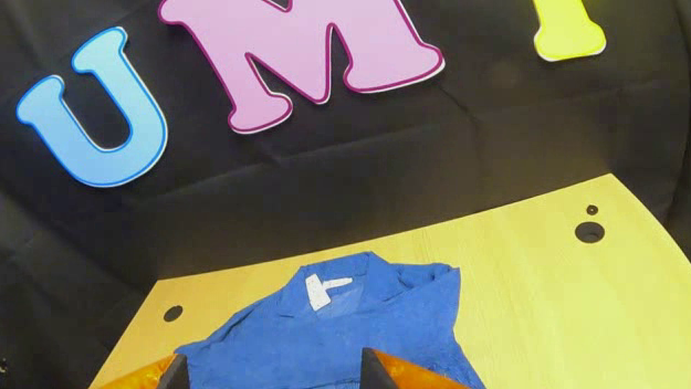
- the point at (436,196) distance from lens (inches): 25.9
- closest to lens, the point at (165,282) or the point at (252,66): point at (252,66)
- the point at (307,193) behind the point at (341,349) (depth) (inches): 7.0
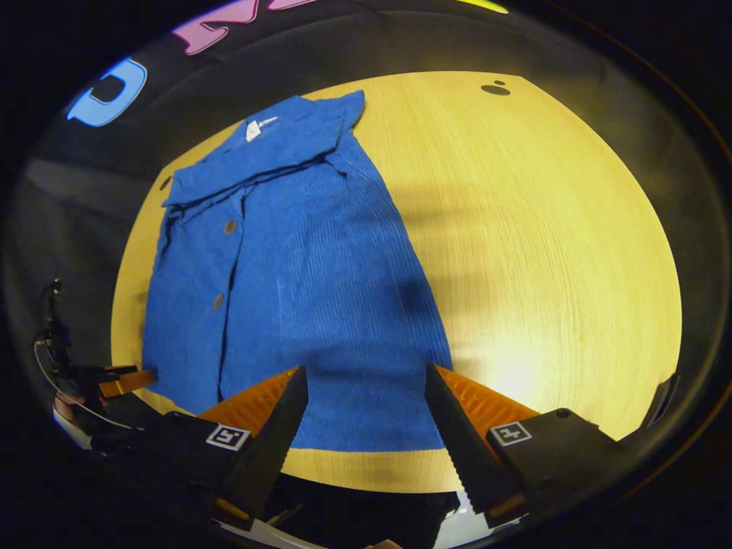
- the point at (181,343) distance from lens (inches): 9.6
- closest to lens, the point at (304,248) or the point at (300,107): point at (304,248)
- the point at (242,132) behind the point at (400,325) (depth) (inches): 8.9
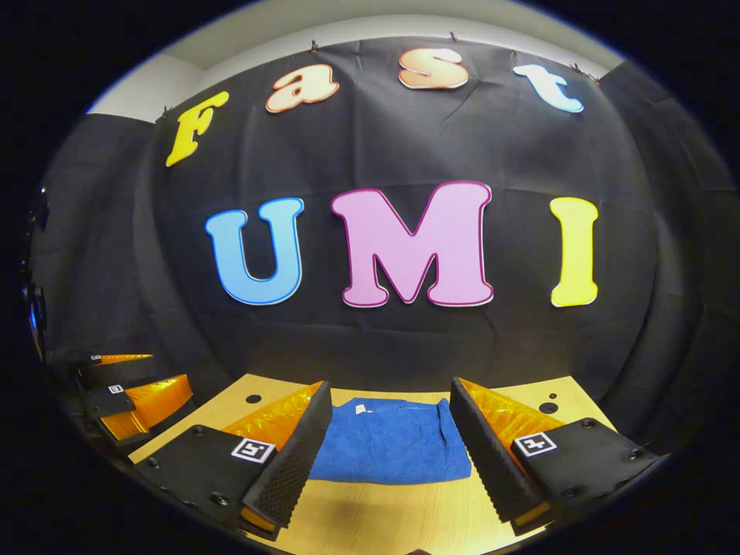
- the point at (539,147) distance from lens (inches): 17.4
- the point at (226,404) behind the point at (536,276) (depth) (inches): 4.0
